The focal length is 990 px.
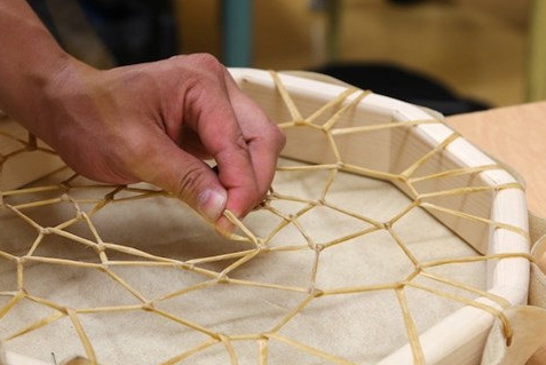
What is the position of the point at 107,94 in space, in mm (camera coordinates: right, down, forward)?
(-125, -66, 745)

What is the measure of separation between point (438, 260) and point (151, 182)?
220 mm

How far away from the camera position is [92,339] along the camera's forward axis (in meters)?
0.65

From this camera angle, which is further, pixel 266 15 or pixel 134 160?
pixel 266 15

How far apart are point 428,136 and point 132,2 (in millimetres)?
1107

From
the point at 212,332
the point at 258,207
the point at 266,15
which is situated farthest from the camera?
the point at 266,15

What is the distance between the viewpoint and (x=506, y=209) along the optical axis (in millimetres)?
715

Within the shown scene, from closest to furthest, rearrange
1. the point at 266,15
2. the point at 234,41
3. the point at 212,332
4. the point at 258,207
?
the point at 212,332, the point at 258,207, the point at 234,41, the point at 266,15

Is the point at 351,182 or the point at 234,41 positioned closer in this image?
the point at 351,182

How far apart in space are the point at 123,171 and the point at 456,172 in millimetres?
252

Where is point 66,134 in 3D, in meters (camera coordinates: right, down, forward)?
(-0.16, -0.04, 0.75)

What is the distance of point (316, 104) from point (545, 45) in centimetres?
102

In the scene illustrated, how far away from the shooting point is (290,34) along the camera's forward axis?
7.68 ft

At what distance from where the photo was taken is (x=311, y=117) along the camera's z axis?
82 centimetres

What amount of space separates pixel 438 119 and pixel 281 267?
7.6 inches

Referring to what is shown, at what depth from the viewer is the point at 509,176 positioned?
29.5 inches

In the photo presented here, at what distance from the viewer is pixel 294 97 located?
0.85m

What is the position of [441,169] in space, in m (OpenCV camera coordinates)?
(0.13, -0.01, 0.79)

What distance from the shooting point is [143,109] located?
74 cm

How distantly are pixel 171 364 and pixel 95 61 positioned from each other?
119 cm

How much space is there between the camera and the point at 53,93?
2.46ft

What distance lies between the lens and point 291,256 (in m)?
0.74
